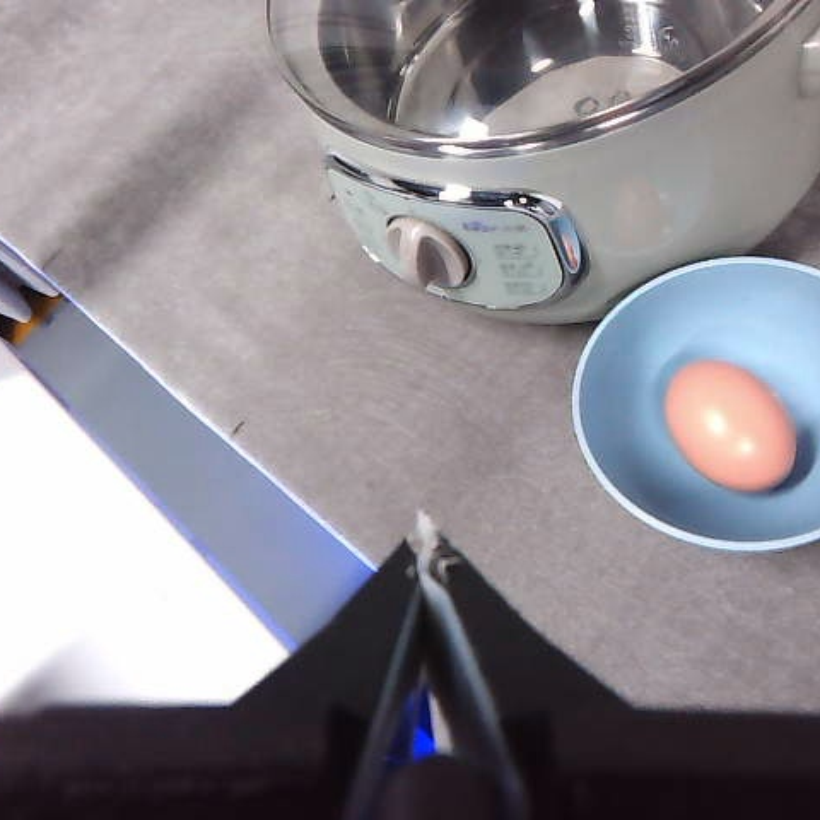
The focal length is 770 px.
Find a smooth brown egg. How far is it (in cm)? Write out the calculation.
Pixel: (733, 424)
Endpoints: (673, 375), (786, 474)
Size in the image = sqrt((786 - 673)**2 + (474 - 375)**2) = 150 px
Real size ~ 5.8 cm
Depth = focal length * real size / size in the image = 770 * 5.8 / 150 = 29.8 cm
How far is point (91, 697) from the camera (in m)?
0.385
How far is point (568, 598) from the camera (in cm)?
33.1
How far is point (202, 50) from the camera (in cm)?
58.9
